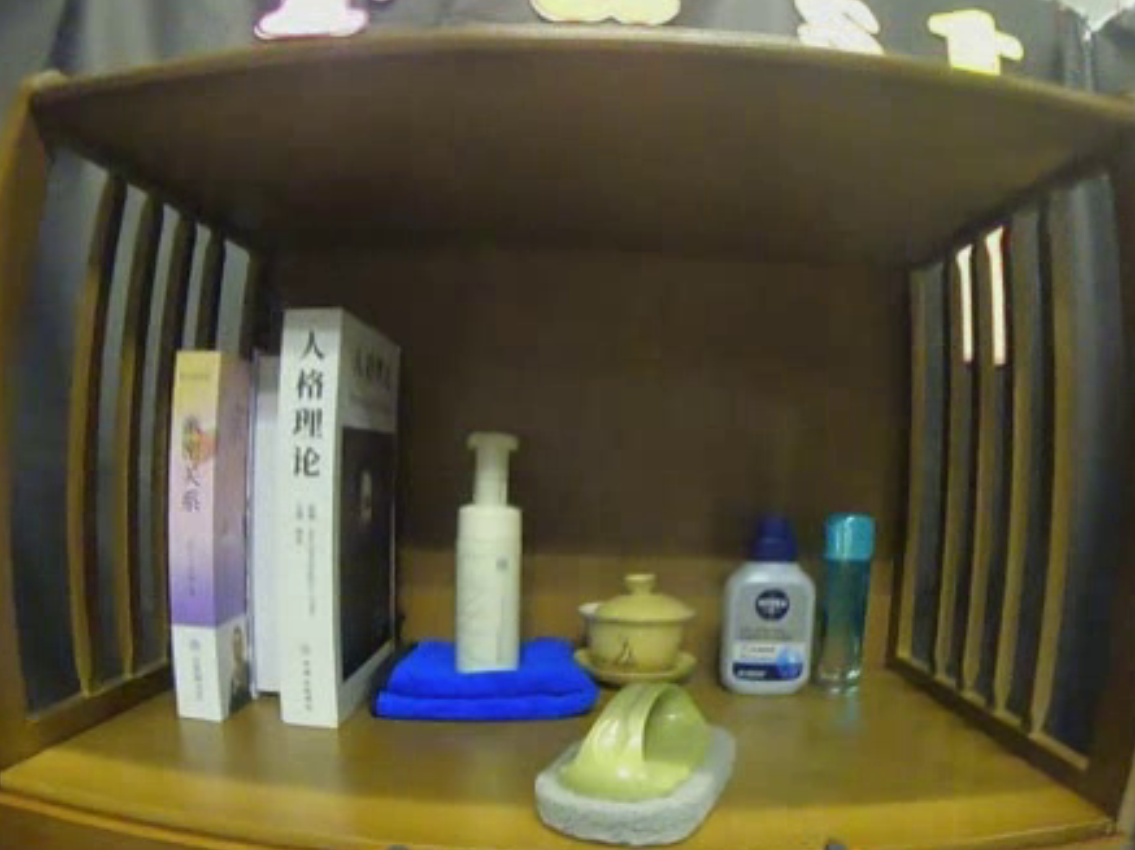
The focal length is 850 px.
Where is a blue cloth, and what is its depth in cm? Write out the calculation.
Pixel: (499, 695)
Opposite edges: (385, 679), (590, 679)
Size in pixels = 590 - 385 = 205 px
Physical size ~ 12.7 cm
Depth = focal length * physical size / size in pixels = 850 * 12.7 / 205 = 52.7 cm
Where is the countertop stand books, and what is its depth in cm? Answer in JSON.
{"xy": [305, 510], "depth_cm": 45.1}
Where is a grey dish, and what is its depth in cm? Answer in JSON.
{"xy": [640, 778], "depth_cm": 33.6}
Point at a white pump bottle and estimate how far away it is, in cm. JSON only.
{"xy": [489, 554], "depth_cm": 55.6}
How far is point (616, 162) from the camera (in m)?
0.448
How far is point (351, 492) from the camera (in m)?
0.494
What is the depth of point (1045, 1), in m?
1.272
